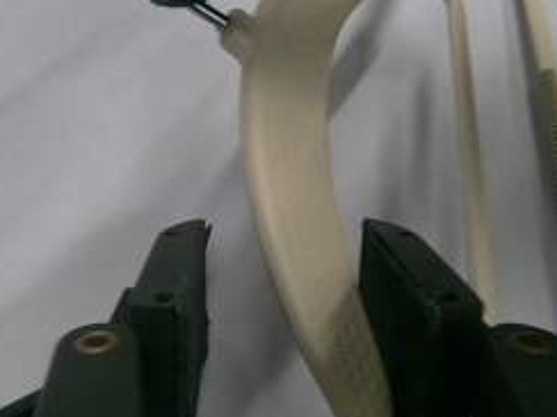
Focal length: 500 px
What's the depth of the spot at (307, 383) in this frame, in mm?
111 mm
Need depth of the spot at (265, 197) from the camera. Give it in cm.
7.7 cm
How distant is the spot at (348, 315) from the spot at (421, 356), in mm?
12 mm
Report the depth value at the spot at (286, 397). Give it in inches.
4.2 in
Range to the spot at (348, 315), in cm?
8.0 cm
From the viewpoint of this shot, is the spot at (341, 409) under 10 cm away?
Yes
